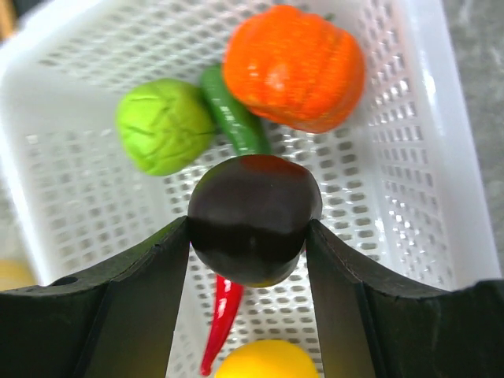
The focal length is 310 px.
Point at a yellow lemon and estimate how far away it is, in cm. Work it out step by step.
Location: (264, 358)
Edge pixels: (225, 359), (310, 359)
Span in the image = 310 - 225 = 85 px
True span: about 6.7 cm
Distance = focal length * true span / span in the image = 310 * 6.7 / 85 = 24.4 cm
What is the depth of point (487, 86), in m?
0.19
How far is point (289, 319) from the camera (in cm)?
26.3
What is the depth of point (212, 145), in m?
0.26
